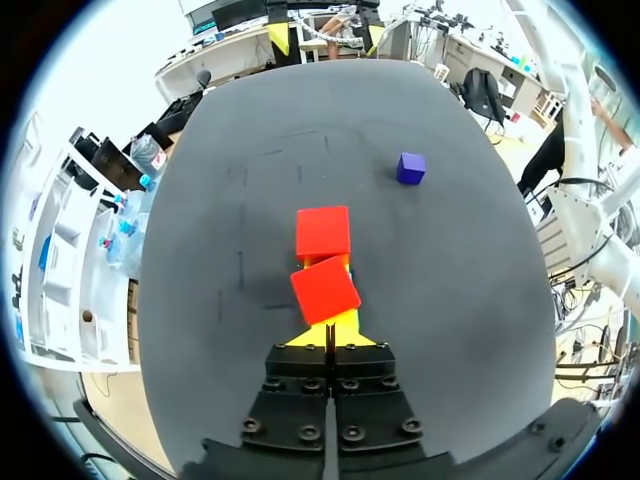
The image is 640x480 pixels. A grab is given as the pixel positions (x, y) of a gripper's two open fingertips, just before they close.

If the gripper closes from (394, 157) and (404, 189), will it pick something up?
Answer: Yes

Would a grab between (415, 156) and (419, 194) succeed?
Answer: Yes

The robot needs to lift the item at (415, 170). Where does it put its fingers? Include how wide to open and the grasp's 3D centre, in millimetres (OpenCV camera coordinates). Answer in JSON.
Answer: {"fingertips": [[390, 170], [426, 175]], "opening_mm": 54, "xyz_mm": [111, -100, 268]}

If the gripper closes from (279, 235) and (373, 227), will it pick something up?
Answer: Yes

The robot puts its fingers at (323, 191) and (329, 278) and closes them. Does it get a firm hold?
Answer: No

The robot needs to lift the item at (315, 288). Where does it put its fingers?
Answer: [[284, 278], [366, 269]]

